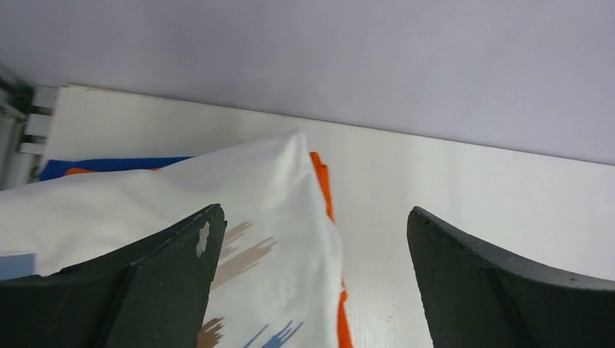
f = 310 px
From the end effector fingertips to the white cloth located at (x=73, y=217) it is 16 cm.
